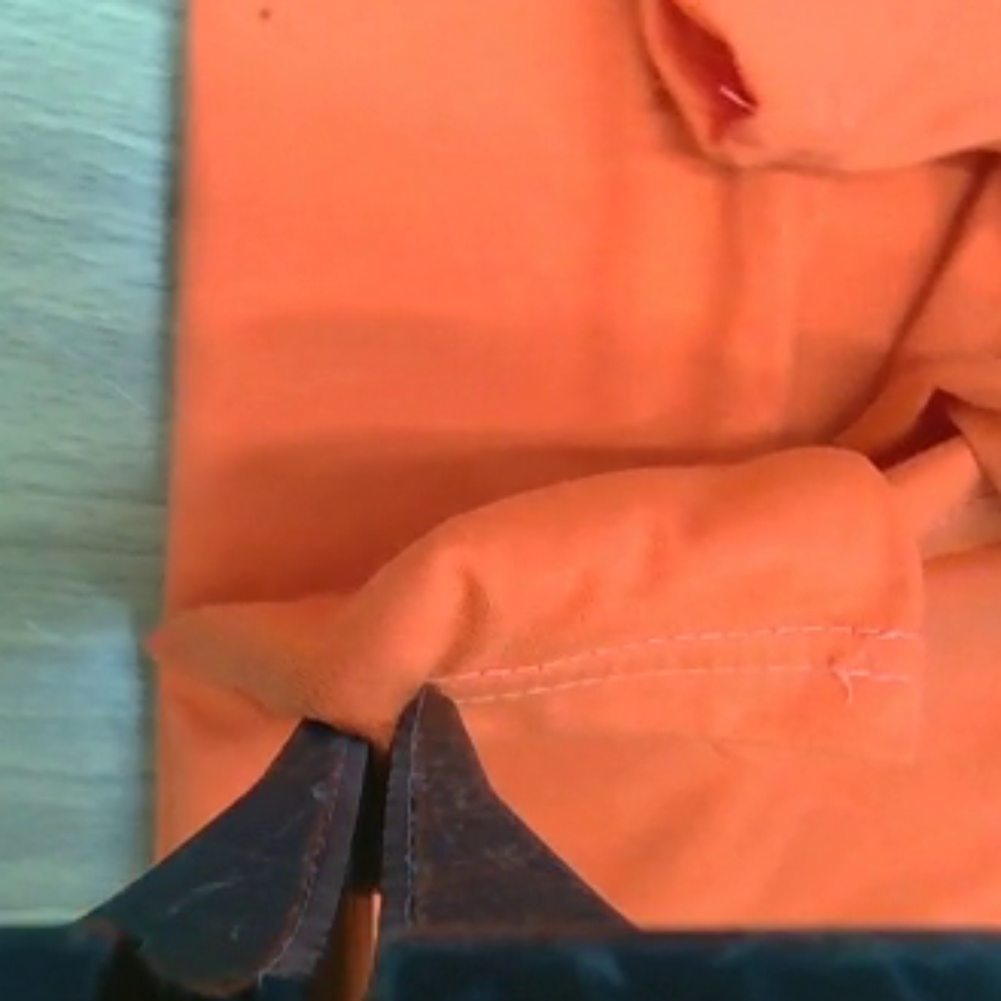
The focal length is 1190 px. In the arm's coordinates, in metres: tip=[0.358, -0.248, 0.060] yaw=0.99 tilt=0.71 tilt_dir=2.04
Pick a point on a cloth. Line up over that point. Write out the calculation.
Cloth: pixel (737, 254)
Where the gripper would land: (297, 622)
Error right in the image ~ 0.071 m
Error up in the image ~ 0.054 m
Image right, in the arm's axes = (cos(yaw), sin(yaw)) = (cos(0.99), sin(0.99)) = (0.549, 0.836)
Image up, in the arm's axes = (-sin(yaw), cos(yaw)) = (-0.836, 0.549)
Move = error right * image right + error up * image up = 0.071 * (0.549, 0.836) + 0.054 * (-0.836, 0.549) = (-0.006, 0.089) m
Goal = tip + move = (0.358, -0.248) + (-0.006, 0.089) = (0.352, -0.159) m
Distance to move = sqrt((-0.006)**2 + 0.089**2) = 0.089 m
Lined up before moving (within 0.02 m)? 0.089 >= 0.02, so no
